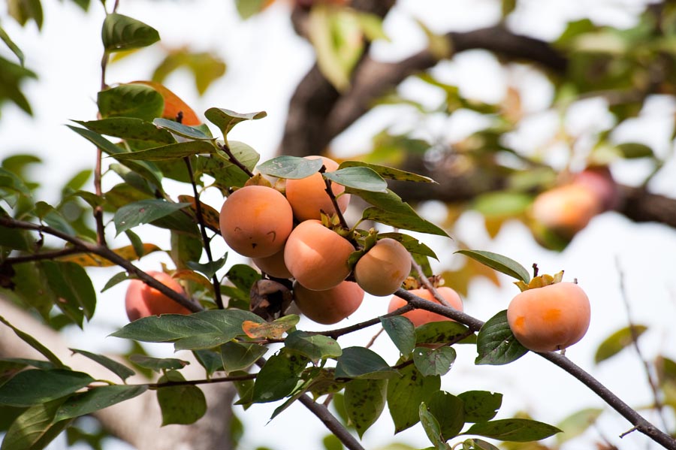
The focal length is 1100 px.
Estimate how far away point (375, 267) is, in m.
0.804
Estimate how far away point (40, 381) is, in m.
0.878
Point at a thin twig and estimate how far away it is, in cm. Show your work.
Location: (638, 348)
Edge pixels: (615, 258), (665, 429)
Size in the image = √((665 − 615)² + (429 − 258)²) = 178 px
Actual size ≈ 17.5 cm
Depth = focal length × actual size ÷ size in the image = 1100 × 17.5 ÷ 178 = 108.1 cm
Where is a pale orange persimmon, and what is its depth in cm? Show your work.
Location: (550, 316)
Edge pixels: (509, 326), (589, 307)
Size in the image = √((589 − 509)² + (326 − 307)²) = 82 px
Actual size ≈ 6.1 cm
Depth = focal length × actual size ÷ size in the image = 1100 × 6.1 ÷ 82 = 81.8 cm
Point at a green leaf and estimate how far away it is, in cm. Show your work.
Location: (169, 152)
Edge pixels: (115, 158), (214, 146)
Size in the image = √((214 − 115)² + (158 − 146)²) = 100 px
Actual size ≈ 7.3 cm
Depth = focal length × actual size ÷ size in the image = 1100 × 7.3 ÷ 100 = 80.3 cm
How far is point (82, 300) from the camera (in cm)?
105.6
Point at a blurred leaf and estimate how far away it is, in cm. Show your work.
Location: (513, 430)
Edge pixels: (463, 433), (560, 430)
Size in the image = √((560 − 463)² + (433 − 430)²) = 97 px
Actual size ≈ 7.4 cm
Depth = focal length × actual size ÷ size in the image = 1100 × 7.4 ÷ 97 = 83.9 cm
